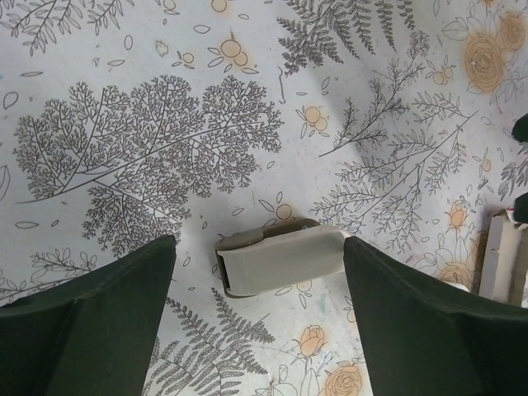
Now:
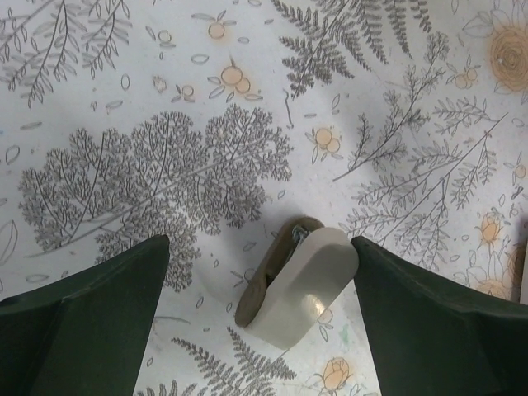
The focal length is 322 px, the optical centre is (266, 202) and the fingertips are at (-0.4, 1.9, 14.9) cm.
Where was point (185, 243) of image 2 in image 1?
[176, 203]
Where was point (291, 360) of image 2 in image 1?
[271, 324]
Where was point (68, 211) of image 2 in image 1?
[63, 161]
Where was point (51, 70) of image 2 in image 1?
[56, 22]
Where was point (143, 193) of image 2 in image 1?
[138, 151]
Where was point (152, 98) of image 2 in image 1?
[153, 61]
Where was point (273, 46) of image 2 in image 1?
[271, 25]
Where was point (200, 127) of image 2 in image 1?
[197, 93]
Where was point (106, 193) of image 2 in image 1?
[102, 147]
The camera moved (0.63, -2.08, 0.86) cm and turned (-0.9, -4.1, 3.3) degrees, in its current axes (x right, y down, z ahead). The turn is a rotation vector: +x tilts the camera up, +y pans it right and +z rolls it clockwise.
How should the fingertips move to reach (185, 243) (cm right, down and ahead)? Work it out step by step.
Same point in image 1: (176, 203)
Lens distortion: small
Corrected for the turn = (176, 203) rotated by (0.9, 4.1, -3.3) degrees = (200, 202)
Shift in y = 202 − 243 = -41 px
Pixels from centre = 202 − 202 = 0 px
Depth = (focal length × move down − pixels from centre × move ahead) ÷ shift = (322 × (-2.08) − 0 × 0.86) ÷ (-41) = (-669.76 − 0) ÷ (-41) = -669.76 ÷ (-41) = 16.3 cm
Right of the camera = (x − centre x) × depth ÷ focal length = (185 − 266) × 16.3 ÷ 322 = -4.1 cm
Down from the camera = (y − centre y) × depth ÷ focal length = (243 − 202) × 16.3 ÷ 322 = 2.1 cm
Offset = (right, down, depth) − fingertips = (-4.1, 2.1, 16.3) − (-0.4, 1.9, 14.9) = (-3.7, 0.2, 1.4) cm
Between the fingers? maybe
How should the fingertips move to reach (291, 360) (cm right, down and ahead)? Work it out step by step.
Same point in image 1: (271, 324)
Lens distortion: small
Corrected for the turn = (271, 324) rotated by (0.9, 4.1, -3.3) degrees = (301, 318)
Shift in y = 318 − 360 = -42 px
Pixels from centre = 318 − 202 = 116 px
Depth = (focal length × move down − pixels from centre × move ahead) ÷ shift = (322 × (-2.08) − 116 × 0.86) ÷ (-42) = (-669.76 − 99.76) ÷ (-42) = -769.52 ÷ (-42) = 18.3 cm
Right of the camera = (x − centre x) × depth ÷ focal length = (291 − 266) × 18.3 ÷ 322 = 1.4 cm
Down from the camera = (y − centre y) × depth ÷ focal length = (360 − 202) × 18.3 ÷ 322 = 9.0 cm
Offset = (right, down, depth) − fingertips = (1.4, 9.0, 18.3) − (-0.4, 1.9, 14.9) = (1.8, 7.1, 3.4) cm
Between the fingers? no
